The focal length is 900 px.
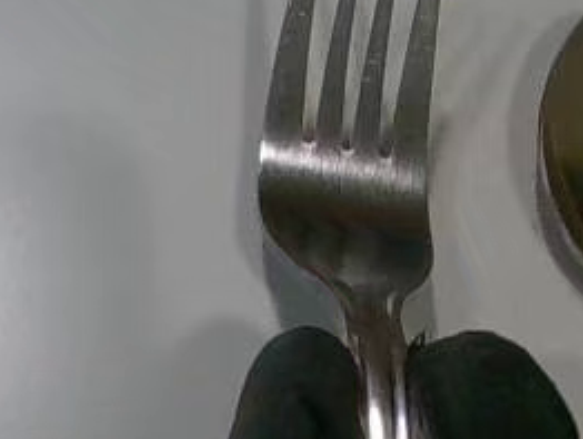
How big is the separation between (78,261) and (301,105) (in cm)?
3.4

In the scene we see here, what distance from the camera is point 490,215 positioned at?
0.430ft

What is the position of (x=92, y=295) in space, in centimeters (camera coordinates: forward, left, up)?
(11.2, 2.5, -1.0)

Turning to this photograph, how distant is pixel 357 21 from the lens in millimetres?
122

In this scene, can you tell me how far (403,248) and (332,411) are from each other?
32mm

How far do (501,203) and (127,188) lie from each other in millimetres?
54

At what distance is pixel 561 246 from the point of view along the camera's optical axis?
0.13 metres

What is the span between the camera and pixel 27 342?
0.354ft

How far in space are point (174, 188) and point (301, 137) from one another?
0.02 m

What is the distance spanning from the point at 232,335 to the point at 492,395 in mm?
46

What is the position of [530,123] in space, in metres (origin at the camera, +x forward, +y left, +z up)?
(0.138, -0.036, 0.014)

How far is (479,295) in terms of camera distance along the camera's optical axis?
127 millimetres

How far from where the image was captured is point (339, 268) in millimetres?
105

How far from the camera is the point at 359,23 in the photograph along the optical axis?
0.405 feet

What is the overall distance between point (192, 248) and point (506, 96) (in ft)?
0.18

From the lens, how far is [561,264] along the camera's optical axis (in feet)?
0.44

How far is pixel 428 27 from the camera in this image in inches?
4.70

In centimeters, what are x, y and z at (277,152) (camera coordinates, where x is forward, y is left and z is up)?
(10.6, 0.2, 0.8)
